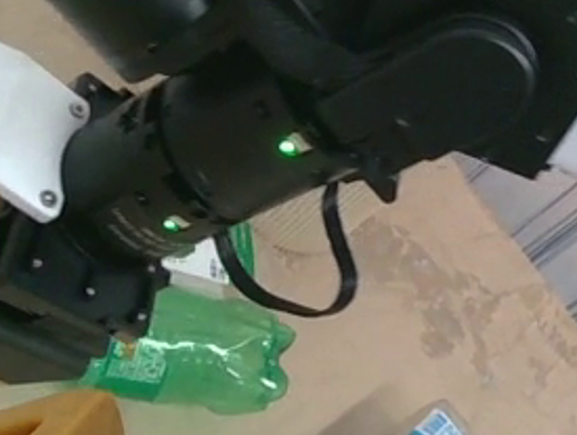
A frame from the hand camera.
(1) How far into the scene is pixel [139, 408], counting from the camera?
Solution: 0.460 metres
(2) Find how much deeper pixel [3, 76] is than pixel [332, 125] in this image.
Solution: 0.061 metres
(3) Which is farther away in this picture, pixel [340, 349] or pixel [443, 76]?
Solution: Pixel [340, 349]
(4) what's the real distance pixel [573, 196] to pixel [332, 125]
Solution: 0.654 metres
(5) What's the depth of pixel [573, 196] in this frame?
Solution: 0.818 metres
